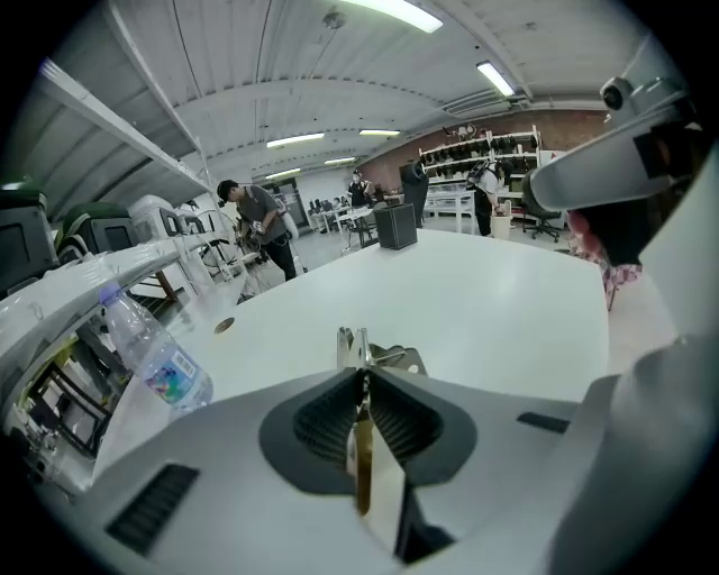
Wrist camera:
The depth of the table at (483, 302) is 22.3 cm.
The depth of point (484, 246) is 37.3 cm.
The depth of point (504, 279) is 25.1 cm.
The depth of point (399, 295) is 29.3 cm.
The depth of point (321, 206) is 485.2 cm.
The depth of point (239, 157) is 274.1 cm.
